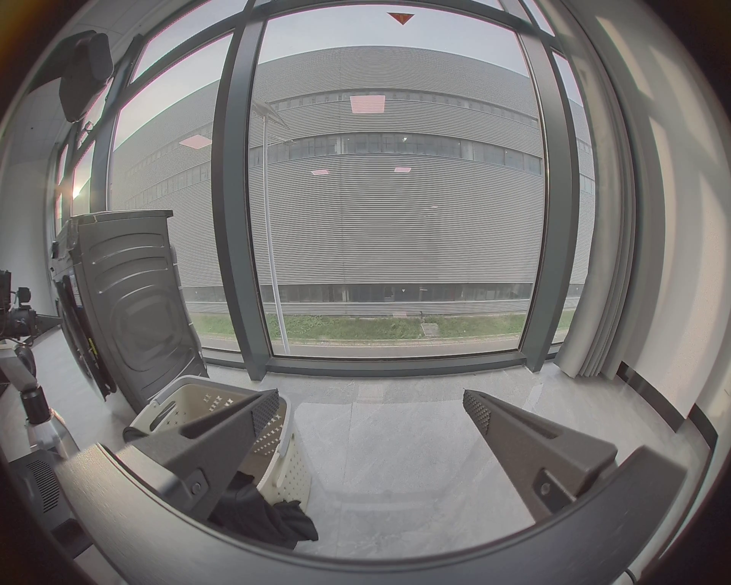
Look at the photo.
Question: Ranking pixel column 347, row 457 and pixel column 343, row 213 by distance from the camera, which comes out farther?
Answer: pixel column 343, row 213

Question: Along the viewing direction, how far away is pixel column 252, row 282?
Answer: 84.8cm

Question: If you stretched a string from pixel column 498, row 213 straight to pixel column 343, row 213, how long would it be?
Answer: 69.1cm

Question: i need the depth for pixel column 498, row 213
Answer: 76.0cm

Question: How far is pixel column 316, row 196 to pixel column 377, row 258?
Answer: 36.7cm

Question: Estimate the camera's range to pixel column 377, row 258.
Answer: 84.0cm

